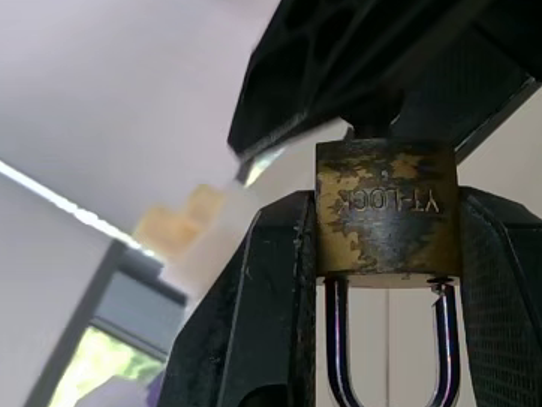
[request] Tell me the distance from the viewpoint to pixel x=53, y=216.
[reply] approximately 0.936 m
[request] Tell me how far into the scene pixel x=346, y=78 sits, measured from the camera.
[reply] approximately 0.093 m
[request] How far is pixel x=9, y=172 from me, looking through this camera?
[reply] approximately 0.970 m
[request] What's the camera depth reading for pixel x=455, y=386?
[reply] approximately 0.101 m
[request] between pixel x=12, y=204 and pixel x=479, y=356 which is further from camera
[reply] pixel x=12, y=204
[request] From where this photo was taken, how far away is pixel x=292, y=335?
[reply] approximately 0.065 m
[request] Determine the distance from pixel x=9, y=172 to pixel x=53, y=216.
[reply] approximately 0.111 m
